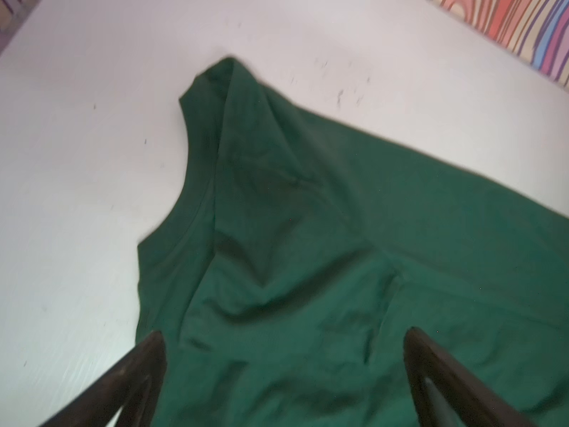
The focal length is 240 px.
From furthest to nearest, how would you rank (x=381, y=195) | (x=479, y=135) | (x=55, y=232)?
(x=479, y=135), (x=381, y=195), (x=55, y=232)

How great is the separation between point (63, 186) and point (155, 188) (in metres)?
0.074

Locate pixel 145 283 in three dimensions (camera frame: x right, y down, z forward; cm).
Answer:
(-12.2, 5.7, 20.9)

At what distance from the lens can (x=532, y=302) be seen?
11.83 inches

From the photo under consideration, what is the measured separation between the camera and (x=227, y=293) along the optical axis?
22.3 centimetres

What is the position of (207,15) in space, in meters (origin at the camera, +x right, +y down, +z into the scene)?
(-0.086, -0.205, 0.261)

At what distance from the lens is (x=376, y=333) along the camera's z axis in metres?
0.250

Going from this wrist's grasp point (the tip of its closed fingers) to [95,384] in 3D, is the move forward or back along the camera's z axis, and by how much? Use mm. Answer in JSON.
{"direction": "back", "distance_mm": 28}

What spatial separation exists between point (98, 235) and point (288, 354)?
0.656ft

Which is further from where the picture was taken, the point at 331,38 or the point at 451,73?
the point at 451,73

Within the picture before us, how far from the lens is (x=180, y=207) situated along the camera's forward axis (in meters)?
0.224

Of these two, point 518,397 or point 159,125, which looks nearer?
point 159,125

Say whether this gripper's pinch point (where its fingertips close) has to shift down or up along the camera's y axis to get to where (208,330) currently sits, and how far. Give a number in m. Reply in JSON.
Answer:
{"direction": "down", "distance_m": 0.049}

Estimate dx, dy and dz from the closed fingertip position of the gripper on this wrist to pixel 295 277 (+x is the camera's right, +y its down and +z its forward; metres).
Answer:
(0.013, 0.008, 0.137)

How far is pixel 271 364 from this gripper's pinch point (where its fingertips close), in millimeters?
154

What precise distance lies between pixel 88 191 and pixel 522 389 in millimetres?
503

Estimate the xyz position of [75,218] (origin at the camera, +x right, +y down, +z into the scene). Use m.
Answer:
(-0.182, 0.004, 0.205)

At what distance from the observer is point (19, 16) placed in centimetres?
21.6

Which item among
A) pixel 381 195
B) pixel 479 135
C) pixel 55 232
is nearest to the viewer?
pixel 55 232

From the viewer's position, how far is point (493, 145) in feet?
1.090

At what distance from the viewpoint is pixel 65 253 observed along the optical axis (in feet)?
0.655

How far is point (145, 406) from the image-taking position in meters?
0.082

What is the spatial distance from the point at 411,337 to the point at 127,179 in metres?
0.243

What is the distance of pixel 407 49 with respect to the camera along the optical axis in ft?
1.053

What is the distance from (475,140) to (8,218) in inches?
20.20

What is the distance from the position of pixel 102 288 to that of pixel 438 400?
24.0 centimetres
